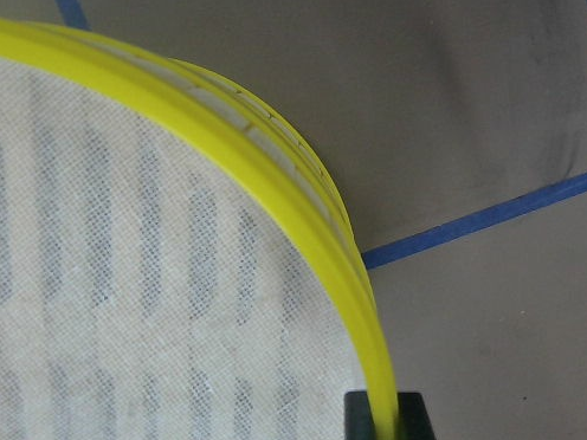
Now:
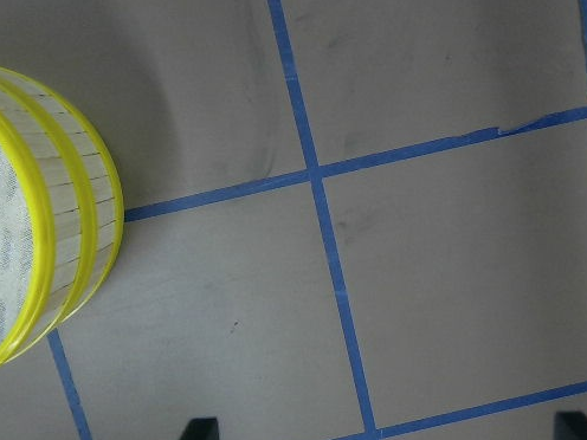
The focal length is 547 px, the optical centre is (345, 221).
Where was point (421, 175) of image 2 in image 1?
out of view
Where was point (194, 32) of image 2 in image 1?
out of view
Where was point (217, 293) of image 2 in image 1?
[495, 359]
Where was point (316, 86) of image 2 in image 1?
out of view
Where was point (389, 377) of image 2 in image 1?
out of view
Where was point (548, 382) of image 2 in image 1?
out of view
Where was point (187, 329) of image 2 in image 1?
[454, 415]
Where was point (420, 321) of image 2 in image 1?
out of view
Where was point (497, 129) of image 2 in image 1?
out of view
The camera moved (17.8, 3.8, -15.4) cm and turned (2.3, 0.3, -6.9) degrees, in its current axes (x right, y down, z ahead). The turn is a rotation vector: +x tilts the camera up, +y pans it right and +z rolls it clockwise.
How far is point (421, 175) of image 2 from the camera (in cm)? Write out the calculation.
Match in image 1: out of view, so can't triangulate
Depth ~ 44.6 cm
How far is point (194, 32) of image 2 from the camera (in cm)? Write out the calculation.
Match in image 1: out of view, so can't triangulate
Depth ~ 41.9 cm
